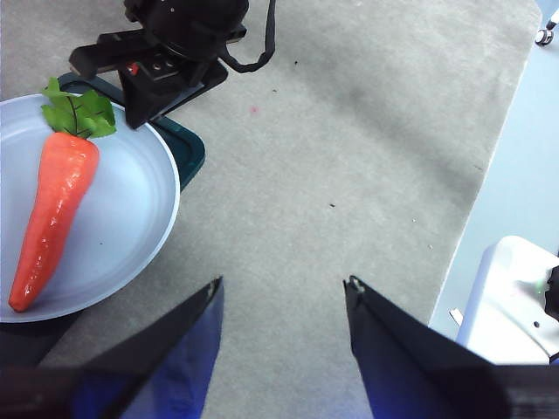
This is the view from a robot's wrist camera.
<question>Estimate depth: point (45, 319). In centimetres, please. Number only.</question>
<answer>27.3</answer>
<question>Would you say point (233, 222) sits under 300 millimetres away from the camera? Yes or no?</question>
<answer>no</answer>
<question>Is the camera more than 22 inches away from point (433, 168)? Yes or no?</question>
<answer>no</answer>
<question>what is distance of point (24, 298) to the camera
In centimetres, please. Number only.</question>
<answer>27.4</answer>
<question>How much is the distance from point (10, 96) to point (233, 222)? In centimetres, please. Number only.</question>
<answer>24.5</answer>
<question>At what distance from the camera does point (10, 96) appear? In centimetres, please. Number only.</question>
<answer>37.8</answer>
